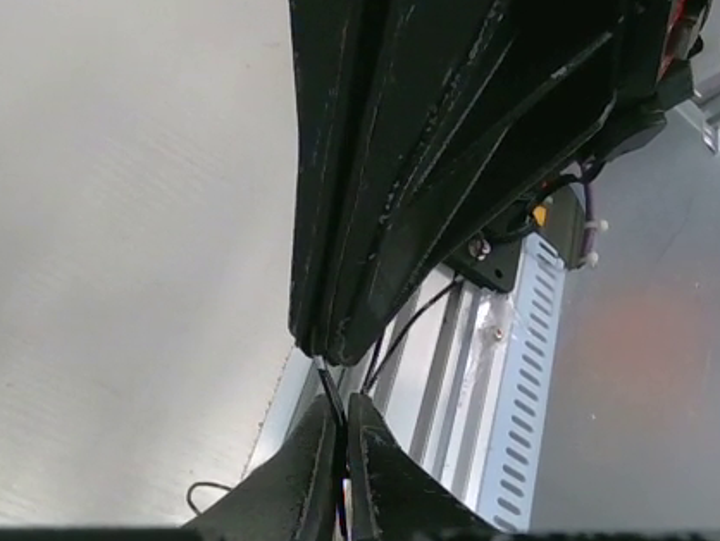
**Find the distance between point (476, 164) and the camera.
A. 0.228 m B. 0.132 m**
B

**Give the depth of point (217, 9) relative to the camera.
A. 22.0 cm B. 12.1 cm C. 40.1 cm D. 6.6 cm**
C

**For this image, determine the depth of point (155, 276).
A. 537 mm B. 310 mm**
B

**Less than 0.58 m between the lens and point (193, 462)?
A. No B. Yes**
B

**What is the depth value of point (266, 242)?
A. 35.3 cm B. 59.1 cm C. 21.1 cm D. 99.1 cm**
A

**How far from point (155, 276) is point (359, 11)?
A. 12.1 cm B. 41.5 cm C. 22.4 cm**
C

